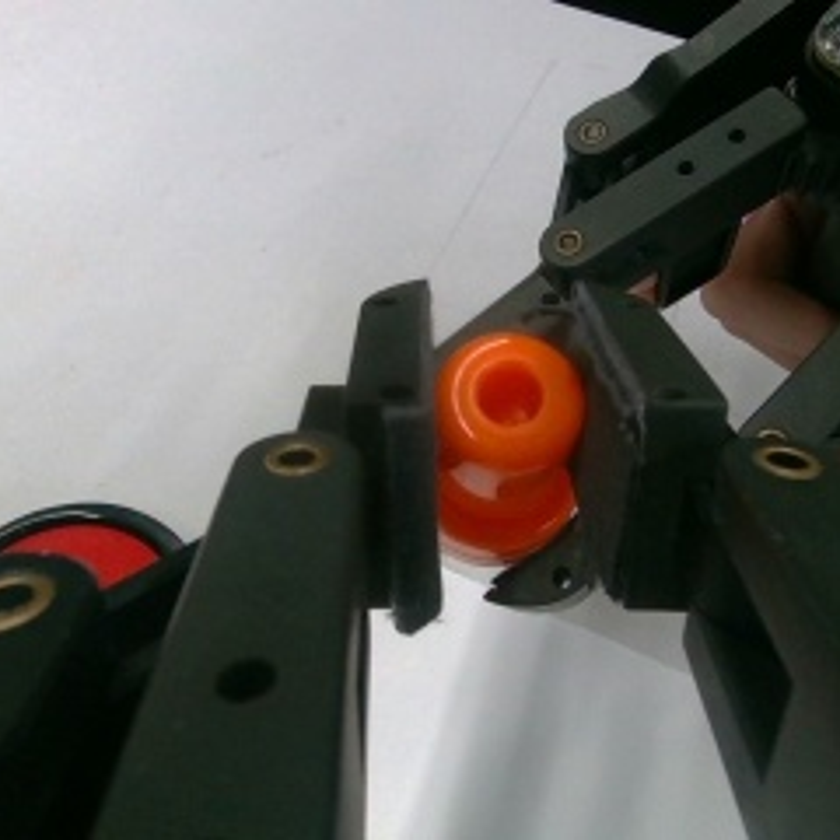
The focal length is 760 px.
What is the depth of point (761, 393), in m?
0.273
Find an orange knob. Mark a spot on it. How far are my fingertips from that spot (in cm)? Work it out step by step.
Where the fingertips would meet: pixel (481, 387), depth ~ 10.8 cm
Orange knob: pixel (512, 407), depth ~ 10.5 cm
Forward = object depth - fingertip depth = 10.5 - 10.8 = -0.3 cm
Right of the fingertips ~ 0.4 cm
Down from the fingertips ~ 0.3 cm
Total distance = sqrt(forward**2 + right**2 + down**2) = sqrt((-0.3)**2 + 0.4**2 + 0.3**2) = 0.6 cm
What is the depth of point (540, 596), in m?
0.117
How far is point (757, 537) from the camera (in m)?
0.070
